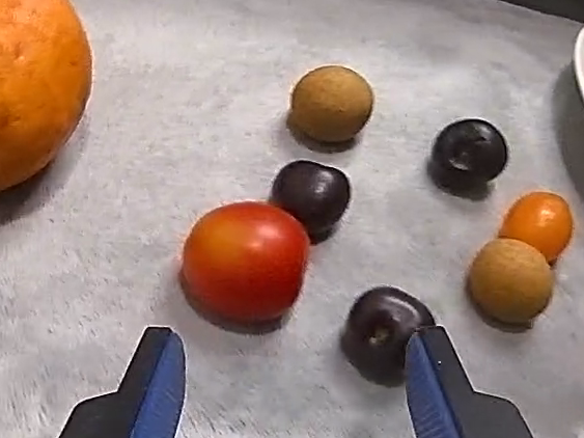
**Question:** Counting pixel columns from the left edge, does the kumquat at pixel [537, 222] come before the middle column?
**Answer:** no

**Question:** Trimming a strip off just one side edge, which side, right or left, would you crop to cut out the dark plum at pixel [384, 331] but keep the red tomato at pixel [247, 261]?
**Answer:** right

**Question:** In pixel coordinates, is x of the red tomato at pixel [247, 261] minus x of the kumquat at pixel [537, 222] negative or positive?
**Answer:** negative

**Question:** If the picture were flipped upside down, would the dark plum at pixel [384, 331] be below the kumquat at pixel [537, 222]?
**Answer:** no

